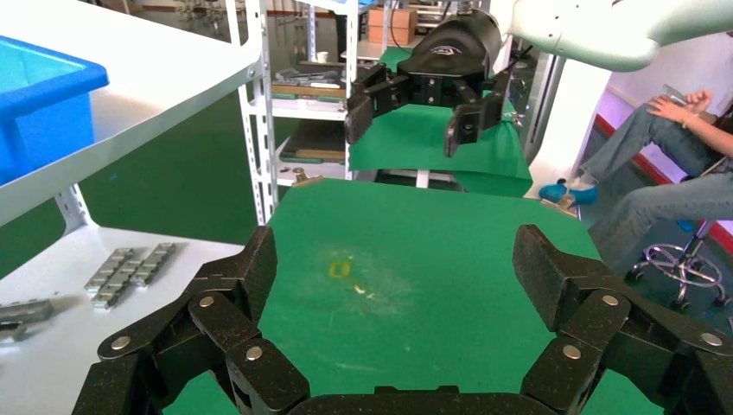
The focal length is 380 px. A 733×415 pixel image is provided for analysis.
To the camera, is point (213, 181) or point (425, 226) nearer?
point (425, 226)

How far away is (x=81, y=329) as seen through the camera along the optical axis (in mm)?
585

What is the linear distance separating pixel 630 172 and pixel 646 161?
0.13 m

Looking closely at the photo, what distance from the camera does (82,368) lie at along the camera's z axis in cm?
53.2

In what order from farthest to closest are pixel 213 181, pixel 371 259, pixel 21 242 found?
pixel 213 181
pixel 21 242
pixel 371 259

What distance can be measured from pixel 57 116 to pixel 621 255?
6.254 feet

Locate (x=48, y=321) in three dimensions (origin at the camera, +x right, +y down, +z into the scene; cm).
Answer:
(-50.9, 17.4, 59.5)

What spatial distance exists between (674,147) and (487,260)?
4.880 ft

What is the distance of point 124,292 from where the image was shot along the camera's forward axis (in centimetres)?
65.8

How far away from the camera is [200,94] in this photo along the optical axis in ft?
1.47

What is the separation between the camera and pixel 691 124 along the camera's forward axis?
56.28 inches

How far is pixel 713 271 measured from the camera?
73.72 inches

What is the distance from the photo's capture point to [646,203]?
57.87 inches

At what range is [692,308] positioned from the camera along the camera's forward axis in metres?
1.70

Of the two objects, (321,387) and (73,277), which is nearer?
(321,387)

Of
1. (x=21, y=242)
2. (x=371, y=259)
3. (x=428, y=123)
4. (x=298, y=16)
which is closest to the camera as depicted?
(x=371, y=259)

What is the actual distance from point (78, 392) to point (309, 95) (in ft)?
4.89

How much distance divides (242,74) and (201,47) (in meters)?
0.10

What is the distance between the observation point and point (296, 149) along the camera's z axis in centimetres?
185.2

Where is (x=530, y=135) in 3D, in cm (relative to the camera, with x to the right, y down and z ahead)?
(72.6, -34.3, 167.1)

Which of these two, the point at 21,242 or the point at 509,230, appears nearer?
the point at 509,230

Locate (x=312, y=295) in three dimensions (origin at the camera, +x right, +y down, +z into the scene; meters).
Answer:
(-0.080, 0.121, 0.547)

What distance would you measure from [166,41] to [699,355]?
0.69 metres
